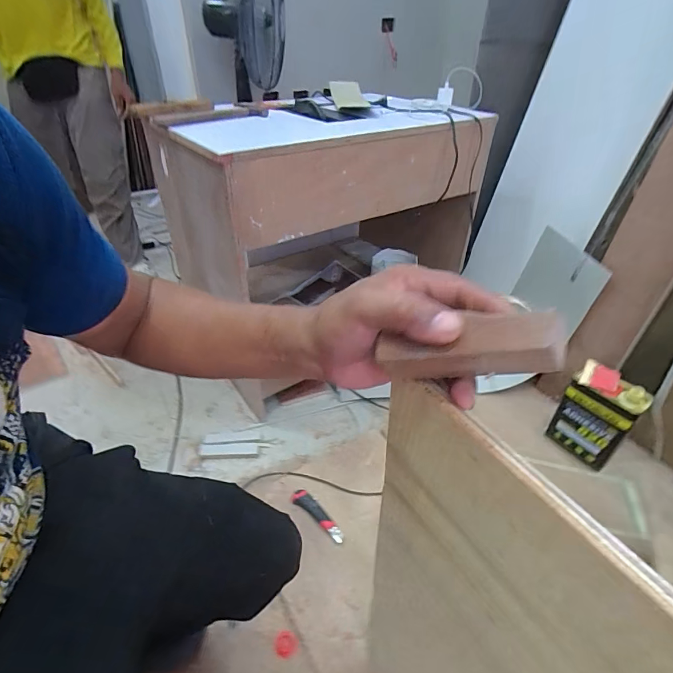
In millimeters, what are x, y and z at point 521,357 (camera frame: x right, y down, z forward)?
(105, 12, 229)

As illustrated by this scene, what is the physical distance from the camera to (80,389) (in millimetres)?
1363

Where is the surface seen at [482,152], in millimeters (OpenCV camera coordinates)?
(433, -547, 1194)

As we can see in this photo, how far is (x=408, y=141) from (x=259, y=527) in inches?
38.33

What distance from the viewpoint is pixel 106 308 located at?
0.335 metres

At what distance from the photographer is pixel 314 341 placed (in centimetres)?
28.5

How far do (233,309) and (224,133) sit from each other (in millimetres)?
987

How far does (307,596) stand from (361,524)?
19.6cm

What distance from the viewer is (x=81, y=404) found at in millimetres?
1323

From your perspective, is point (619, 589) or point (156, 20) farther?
point (156, 20)

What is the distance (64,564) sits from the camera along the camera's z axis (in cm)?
45.1

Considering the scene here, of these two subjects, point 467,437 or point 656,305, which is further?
point 656,305

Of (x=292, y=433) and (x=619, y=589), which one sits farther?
(x=292, y=433)

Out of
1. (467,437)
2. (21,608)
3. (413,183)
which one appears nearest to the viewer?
(467,437)

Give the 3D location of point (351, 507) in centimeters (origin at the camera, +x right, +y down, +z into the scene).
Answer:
(3.7, 43.3, 102.3)

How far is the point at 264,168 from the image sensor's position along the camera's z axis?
86.9 cm

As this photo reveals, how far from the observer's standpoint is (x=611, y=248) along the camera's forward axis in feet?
3.553

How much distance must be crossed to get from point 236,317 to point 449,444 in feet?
0.671

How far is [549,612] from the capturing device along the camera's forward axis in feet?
0.834

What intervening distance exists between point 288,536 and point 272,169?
72.2cm

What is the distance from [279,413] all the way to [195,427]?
271 millimetres

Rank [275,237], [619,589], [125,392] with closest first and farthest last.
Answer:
[619,589] → [275,237] → [125,392]

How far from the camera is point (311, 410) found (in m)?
1.372
